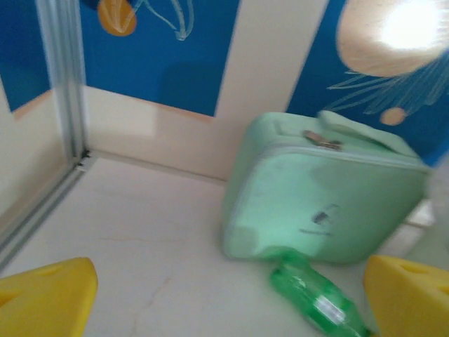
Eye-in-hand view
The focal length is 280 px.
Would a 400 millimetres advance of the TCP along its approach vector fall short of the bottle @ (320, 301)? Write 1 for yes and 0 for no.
0
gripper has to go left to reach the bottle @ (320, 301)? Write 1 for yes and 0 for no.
0
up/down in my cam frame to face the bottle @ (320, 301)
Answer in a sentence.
Go down to aim at the bottle @ (320, 301).
